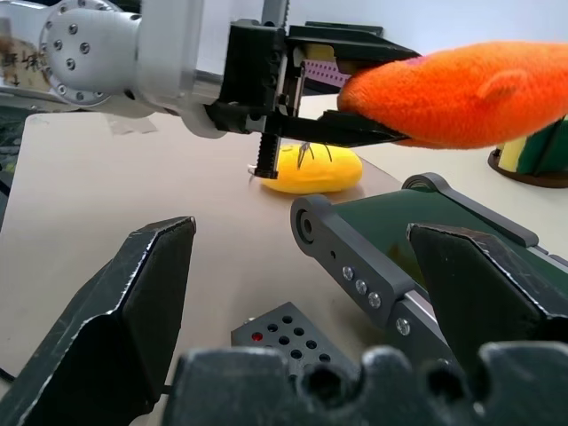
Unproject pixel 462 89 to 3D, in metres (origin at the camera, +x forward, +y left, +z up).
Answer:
(0.127, -0.067, 0.045)

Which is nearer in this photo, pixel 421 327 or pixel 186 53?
pixel 186 53

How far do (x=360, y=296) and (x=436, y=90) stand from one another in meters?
0.105

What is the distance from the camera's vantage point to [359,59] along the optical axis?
0.495 ft

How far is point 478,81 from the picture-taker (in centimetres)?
12.4

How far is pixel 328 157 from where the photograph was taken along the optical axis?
346mm

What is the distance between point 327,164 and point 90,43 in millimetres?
227

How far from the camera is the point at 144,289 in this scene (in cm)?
6.4

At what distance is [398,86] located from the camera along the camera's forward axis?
0.136 metres

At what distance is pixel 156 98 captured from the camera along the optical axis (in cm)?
12.1

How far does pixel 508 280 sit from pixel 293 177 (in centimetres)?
28.0

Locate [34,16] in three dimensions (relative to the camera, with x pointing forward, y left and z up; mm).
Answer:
(178, 126, 101)

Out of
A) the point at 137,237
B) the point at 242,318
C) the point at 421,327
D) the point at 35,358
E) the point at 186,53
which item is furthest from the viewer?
the point at 242,318

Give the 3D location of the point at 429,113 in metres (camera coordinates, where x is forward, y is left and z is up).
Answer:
(0.132, -0.057, 0.038)

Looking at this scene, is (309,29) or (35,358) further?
(309,29)

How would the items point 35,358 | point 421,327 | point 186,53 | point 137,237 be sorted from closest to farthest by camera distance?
point 35,358, point 137,237, point 186,53, point 421,327

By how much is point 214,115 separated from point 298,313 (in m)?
0.114

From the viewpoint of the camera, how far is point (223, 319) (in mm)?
221

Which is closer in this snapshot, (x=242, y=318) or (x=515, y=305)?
(x=515, y=305)

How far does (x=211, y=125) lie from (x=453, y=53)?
0.111 meters

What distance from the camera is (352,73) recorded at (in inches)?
6.31

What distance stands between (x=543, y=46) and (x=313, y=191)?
23.6 centimetres

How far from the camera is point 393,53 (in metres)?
0.144
